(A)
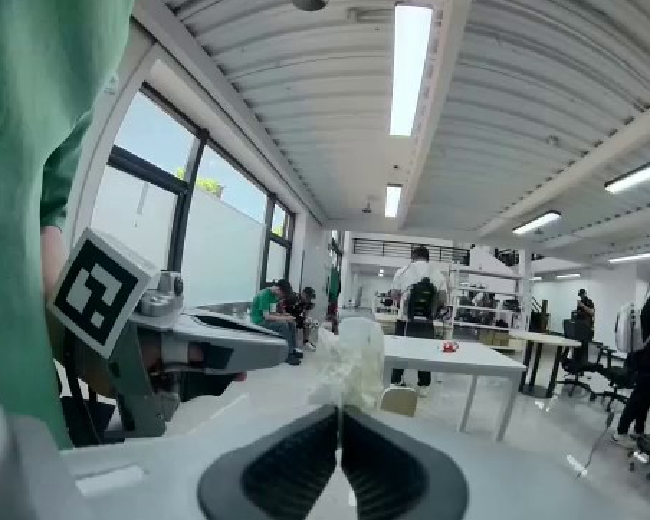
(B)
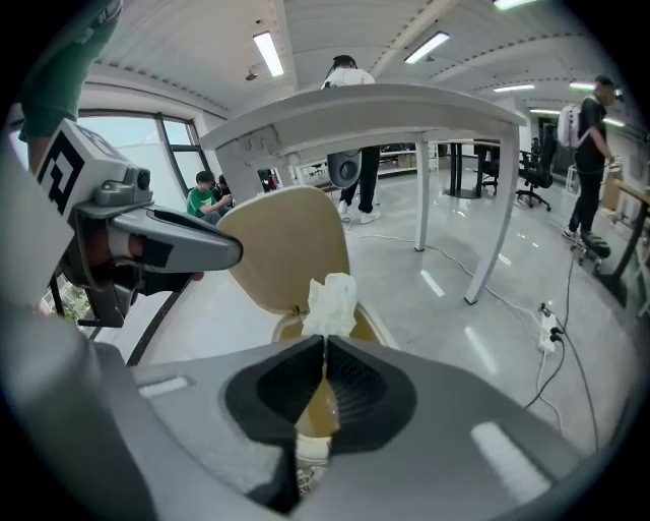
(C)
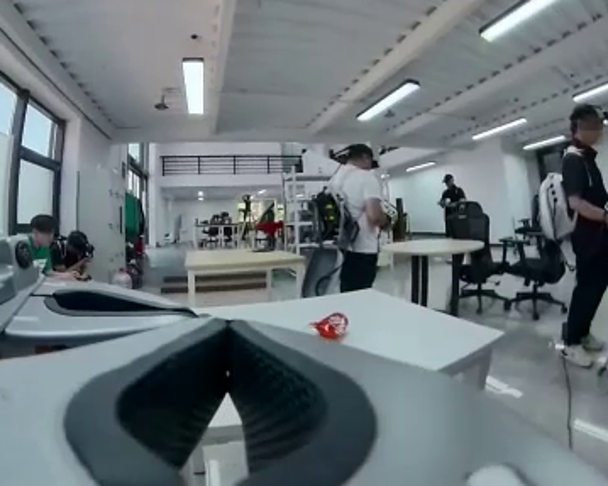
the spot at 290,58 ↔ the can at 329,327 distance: 9.7 feet.
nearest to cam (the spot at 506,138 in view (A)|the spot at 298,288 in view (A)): The spot at 506,138 in view (A).
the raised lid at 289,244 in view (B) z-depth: 0.7 feet.
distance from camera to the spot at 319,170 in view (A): 11.2 feet.
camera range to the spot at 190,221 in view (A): 7.0 feet.
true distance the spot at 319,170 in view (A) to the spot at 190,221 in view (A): 6.9 feet.
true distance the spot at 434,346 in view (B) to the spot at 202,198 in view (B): 9.4 feet.
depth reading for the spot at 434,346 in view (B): 1.6 feet.
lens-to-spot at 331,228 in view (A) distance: 17.4 feet.
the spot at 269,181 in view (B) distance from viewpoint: 14.8 feet.
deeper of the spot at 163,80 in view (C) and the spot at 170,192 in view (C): The spot at 170,192 in view (C).
